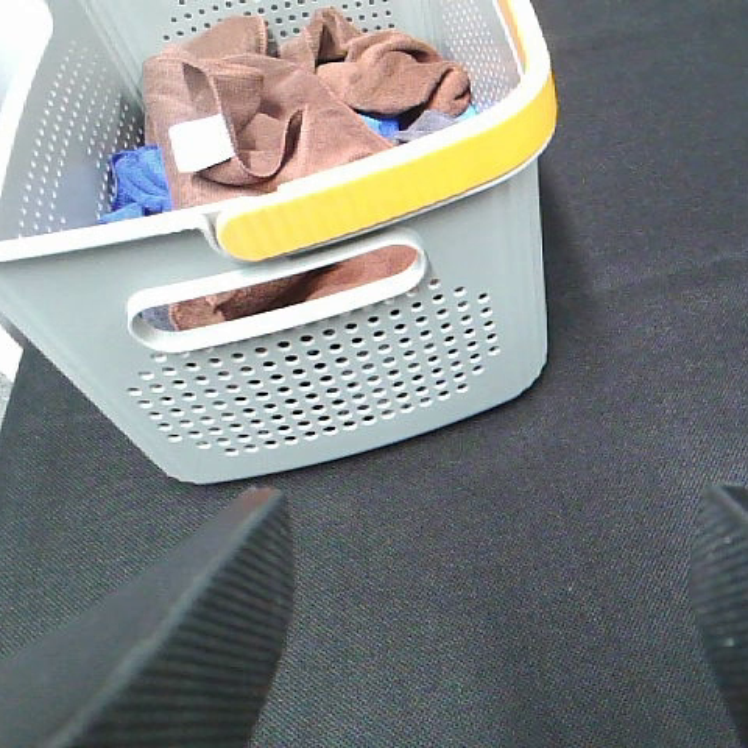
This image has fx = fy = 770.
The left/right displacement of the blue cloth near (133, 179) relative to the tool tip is 0.218 metres left.
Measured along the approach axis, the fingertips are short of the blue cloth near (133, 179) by 0.391 metres.
